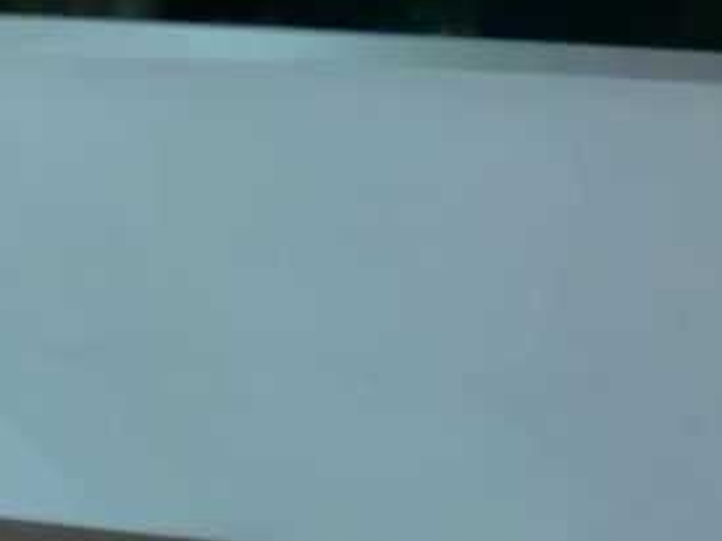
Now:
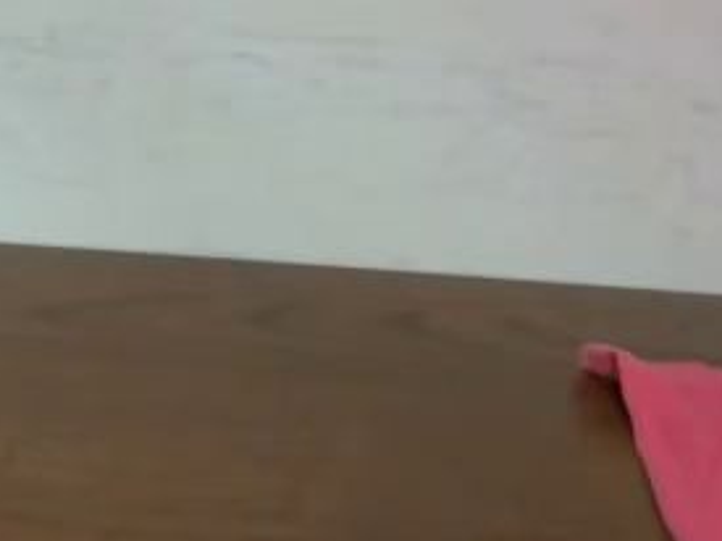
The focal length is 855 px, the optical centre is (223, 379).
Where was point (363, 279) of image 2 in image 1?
out of view
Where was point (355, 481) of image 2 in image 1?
out of view
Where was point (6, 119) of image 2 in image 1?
[61, 415]
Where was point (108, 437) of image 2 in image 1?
out of view
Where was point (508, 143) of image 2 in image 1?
[514, 450]
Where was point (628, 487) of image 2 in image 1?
out of view
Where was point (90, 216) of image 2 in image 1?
[130, 502]
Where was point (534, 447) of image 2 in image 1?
out of view
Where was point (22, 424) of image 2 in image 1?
out of view
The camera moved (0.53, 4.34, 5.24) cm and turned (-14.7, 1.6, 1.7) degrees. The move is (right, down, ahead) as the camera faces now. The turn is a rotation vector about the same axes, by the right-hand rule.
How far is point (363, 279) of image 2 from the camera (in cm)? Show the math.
Same point in image 1: out of view, so can't triangulate
Depth by eye: about 60.0 cm
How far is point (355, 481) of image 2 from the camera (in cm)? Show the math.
Same point in image 1: out of view, so can't triangulate
Depth by eye: about 40.3 cm
